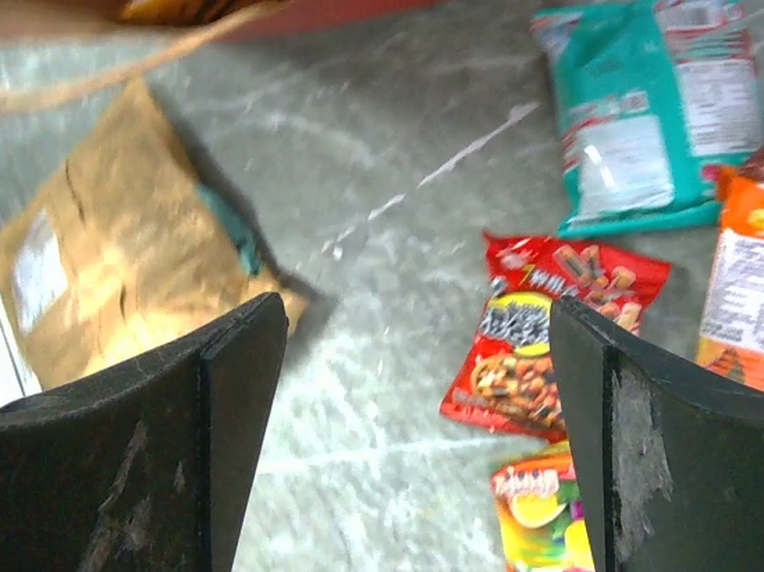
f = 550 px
Q1. What would you say the width of the teal packet seen at (654, 78) is?
A1. 12.1 cm

Q2. Could you tell me how far apart the teal packet seen at (654, 78) and the large tan-gold crinkly chip packet seen at (118, 262) really are?
A2. 39.0 cm

